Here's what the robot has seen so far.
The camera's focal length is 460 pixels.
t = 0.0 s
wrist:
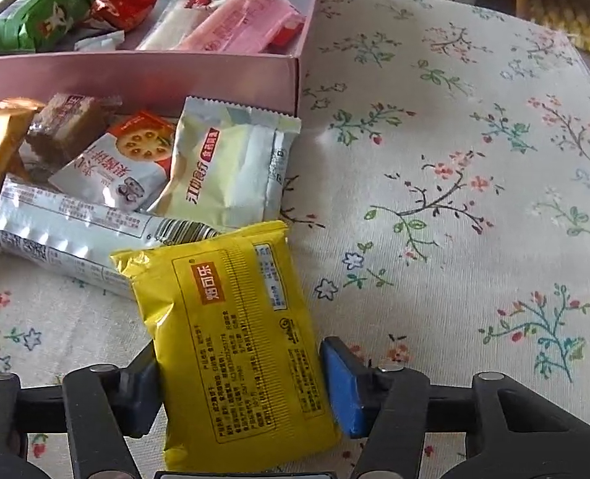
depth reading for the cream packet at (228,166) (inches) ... 8.4
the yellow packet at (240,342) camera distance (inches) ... 4.8
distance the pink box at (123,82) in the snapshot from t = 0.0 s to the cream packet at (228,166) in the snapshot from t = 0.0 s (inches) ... 3.4
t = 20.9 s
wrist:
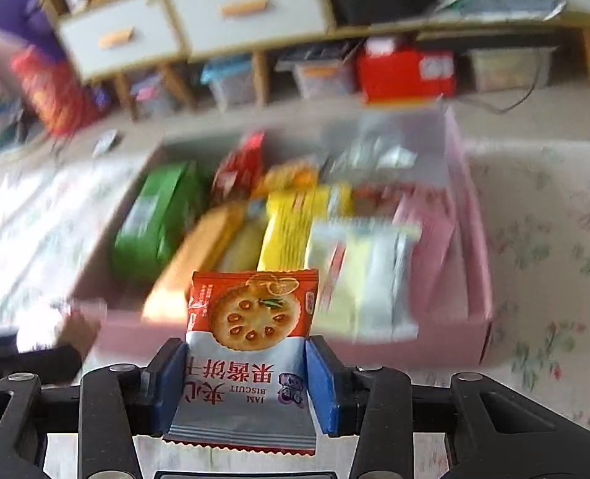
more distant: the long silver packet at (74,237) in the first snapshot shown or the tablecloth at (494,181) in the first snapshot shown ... tablecloth
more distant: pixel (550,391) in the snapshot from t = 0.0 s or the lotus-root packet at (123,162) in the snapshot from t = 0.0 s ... lotus-root packet at (123,162) in the snapshot from t = 0.0 s
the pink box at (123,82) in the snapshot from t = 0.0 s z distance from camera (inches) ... 9.3
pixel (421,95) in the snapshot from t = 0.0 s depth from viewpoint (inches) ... 10.7
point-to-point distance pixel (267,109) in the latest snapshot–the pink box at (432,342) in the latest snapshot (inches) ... 42.5
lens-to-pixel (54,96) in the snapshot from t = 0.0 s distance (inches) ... 9.6
